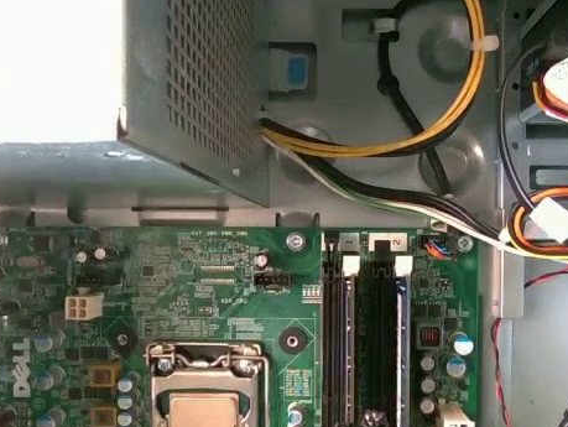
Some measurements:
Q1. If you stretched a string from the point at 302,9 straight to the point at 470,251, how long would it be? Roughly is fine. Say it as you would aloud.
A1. One hundred thirty-three millimetres

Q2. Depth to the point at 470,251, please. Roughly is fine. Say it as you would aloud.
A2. Two hundred five millimetres

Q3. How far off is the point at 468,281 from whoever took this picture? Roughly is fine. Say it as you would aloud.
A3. Two hundred five millimetres

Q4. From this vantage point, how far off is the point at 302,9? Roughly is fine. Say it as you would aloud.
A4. Two hundred thirty millimetres

